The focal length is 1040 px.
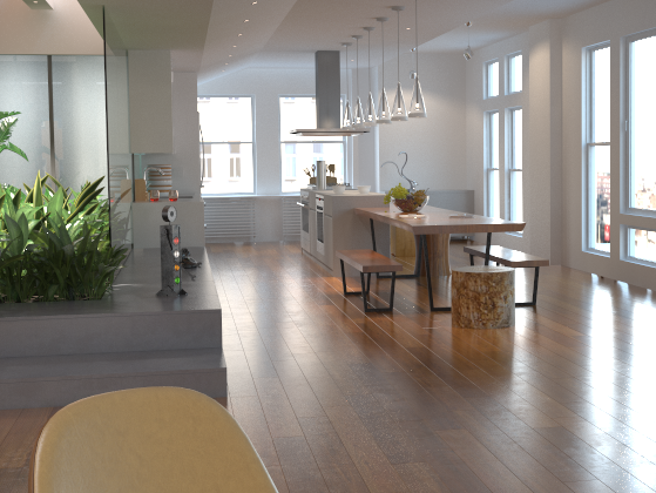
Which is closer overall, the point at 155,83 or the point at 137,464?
the point at 137,464

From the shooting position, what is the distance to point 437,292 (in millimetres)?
9291

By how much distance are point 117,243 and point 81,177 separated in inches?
116

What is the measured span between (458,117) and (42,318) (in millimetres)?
10174

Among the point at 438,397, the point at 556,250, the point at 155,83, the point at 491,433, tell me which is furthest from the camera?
the point at 556,250

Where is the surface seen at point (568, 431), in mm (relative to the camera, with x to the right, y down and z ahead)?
(1063, 817, 4557)

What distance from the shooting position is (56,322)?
5.85 meters

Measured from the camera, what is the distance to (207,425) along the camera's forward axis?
7.34 feet

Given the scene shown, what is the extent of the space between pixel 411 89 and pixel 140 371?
10301 millimetres

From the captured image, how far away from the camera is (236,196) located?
15137mm

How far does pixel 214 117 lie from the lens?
50.3 feet

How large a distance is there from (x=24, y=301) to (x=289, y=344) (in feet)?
5.50

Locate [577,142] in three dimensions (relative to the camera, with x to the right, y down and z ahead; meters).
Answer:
(2.64, -1.10, 10.82)

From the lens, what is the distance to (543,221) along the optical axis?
11580mm

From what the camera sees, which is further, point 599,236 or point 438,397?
point 599,236

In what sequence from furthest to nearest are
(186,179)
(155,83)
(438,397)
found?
(186,179) > (155,83) > (438,397)

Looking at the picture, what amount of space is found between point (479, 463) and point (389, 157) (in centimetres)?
1112

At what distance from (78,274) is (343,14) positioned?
416cm

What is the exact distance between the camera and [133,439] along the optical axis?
217cm

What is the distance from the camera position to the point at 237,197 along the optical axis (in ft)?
49.7

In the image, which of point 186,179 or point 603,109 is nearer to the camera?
point 603,109

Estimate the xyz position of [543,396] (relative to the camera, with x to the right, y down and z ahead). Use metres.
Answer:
(1.09, 0.76, 5.23)

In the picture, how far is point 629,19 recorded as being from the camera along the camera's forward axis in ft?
31.0
